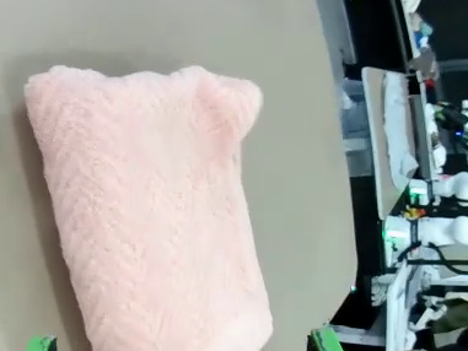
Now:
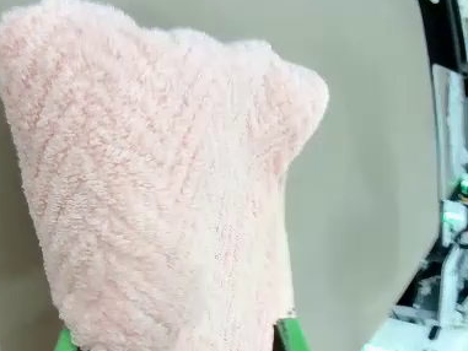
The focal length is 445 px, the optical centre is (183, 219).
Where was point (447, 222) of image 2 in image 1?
[390, 241]
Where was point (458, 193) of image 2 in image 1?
[404, 203]
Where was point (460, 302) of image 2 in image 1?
[412, 321]
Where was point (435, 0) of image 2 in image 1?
out of view
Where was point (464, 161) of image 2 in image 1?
[409, 168]
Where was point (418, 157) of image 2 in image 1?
[304, 204]
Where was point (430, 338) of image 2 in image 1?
out of view
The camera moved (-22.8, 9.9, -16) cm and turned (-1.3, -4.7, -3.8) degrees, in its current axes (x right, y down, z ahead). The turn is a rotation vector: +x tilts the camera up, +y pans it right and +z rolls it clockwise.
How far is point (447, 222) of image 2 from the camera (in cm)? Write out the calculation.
In image 1: (390, 241)
Lens distortion: too large to triangulate
Depth ≈ 185.2 cm
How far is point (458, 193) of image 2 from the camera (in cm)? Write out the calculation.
In image 1: (404, 203)
Lens distortion: too large to triangulate
Depth ≈ 214.7 cm
